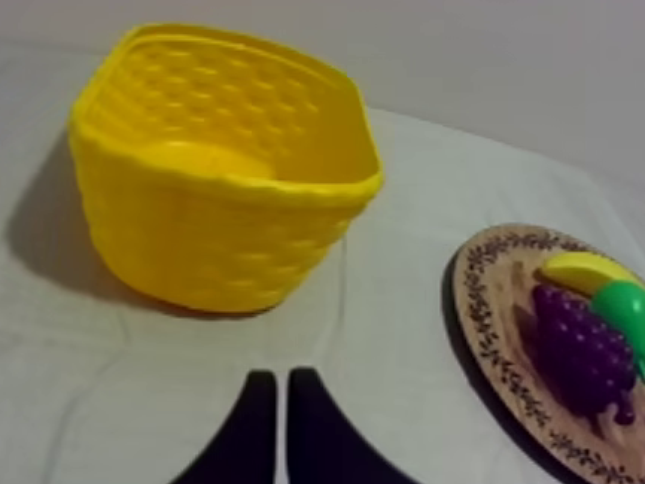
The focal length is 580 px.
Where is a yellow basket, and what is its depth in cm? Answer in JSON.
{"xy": [186, 216], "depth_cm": 30.6}
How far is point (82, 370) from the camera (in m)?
0.319
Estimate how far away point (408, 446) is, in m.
0.340
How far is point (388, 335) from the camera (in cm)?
41.2
